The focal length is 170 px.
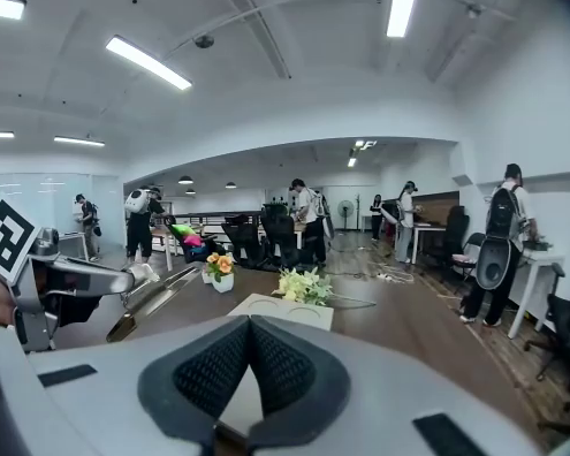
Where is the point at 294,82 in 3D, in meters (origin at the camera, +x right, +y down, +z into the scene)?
(0.246, -2.469, 2.489)

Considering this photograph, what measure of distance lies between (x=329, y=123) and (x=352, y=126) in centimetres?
34.8

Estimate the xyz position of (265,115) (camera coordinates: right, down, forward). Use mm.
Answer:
(-282, -1950, 2708)

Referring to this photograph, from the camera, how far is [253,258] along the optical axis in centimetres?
224.1

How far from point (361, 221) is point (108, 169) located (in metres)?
7.89

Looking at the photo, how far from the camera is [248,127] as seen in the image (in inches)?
110.71

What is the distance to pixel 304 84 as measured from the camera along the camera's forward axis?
246.4cm

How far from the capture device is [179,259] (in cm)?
325.4

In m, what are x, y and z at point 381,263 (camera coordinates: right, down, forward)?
(1.893, 0.664, 3.221)

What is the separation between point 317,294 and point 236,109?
346.8cm

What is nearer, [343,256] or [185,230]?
[185,230]

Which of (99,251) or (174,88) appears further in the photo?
(99,251)

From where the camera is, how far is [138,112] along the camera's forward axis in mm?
2766

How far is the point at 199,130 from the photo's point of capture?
3.04 m

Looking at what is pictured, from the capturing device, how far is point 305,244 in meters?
2.32

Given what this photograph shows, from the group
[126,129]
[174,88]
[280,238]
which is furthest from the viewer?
[126,129]

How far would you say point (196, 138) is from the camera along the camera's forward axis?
10.173 ft

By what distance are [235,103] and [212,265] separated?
11.137 ft

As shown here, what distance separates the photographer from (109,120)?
103.49 inches

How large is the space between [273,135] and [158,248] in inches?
163.89

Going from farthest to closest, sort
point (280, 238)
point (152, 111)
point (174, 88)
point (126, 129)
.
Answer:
1. point (126, 129)
2. point (152, 111)
3. point (174, 88)
4. point (280, 238)

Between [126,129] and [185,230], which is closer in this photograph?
[185,230]

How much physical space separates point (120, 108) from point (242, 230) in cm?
426.3
